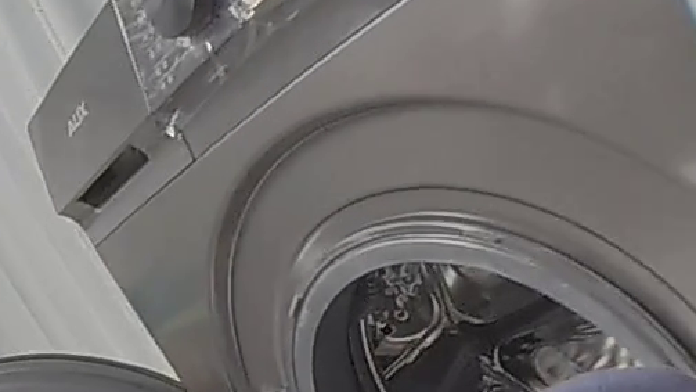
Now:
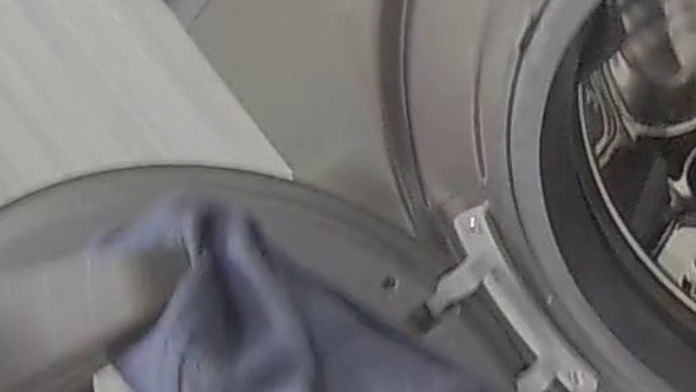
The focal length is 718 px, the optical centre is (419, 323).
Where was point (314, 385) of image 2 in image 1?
moved
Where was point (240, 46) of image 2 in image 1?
[128, 268]
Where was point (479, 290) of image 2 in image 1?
out of view
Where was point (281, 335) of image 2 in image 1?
moved
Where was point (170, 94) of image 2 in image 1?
hidden
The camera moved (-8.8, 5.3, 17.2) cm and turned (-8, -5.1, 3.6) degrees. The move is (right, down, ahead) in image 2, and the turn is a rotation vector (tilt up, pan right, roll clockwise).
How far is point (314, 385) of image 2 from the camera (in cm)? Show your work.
Match in image 1: it moved, so can't triangulate
Depth ~ 11.4 cm
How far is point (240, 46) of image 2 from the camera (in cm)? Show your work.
Match in image 1: (128, 268)
Lens distortion: too large to triangulate
Depth ~ 40.3 cm
